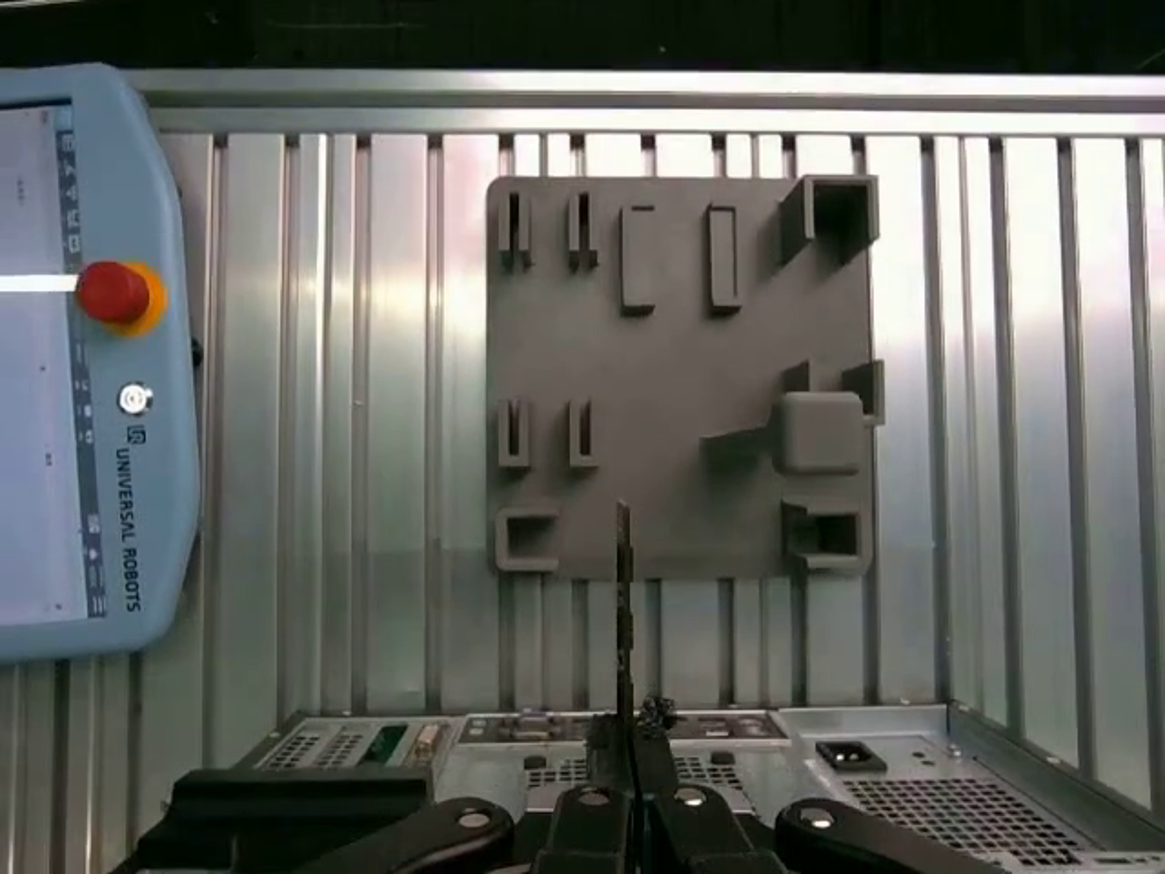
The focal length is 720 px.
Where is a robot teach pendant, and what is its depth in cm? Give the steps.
Location: (82, 365)
Opposite edges: (100, 66), (100, 652)
Size in the image = 652 − 66 = 586 px
Physical size ≈ 29.0 cm
Distance from the camera = focal length × physical size / size in the image = 720 × 29.0 / 586 = 35.6 cm
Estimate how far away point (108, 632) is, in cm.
34.6
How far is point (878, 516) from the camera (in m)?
0.395
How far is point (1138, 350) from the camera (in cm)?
40.2
